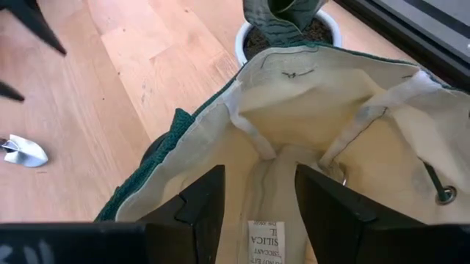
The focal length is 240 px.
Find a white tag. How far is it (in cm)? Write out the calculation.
Position in the image: (266, 242)
Edge pixels: (248, 242), (284, 242)
Size in the image = 284 - 248 = 36 px
Real size ≈ 3.2 cm
Depth = focal length · real size / size in the image = 240 · 3.2 / 36 = 21.3 cm
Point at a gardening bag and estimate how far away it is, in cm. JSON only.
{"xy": [308, 110], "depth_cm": 14.5}
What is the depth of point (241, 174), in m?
0.218
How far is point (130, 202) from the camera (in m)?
0.098
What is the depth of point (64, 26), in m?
0.393
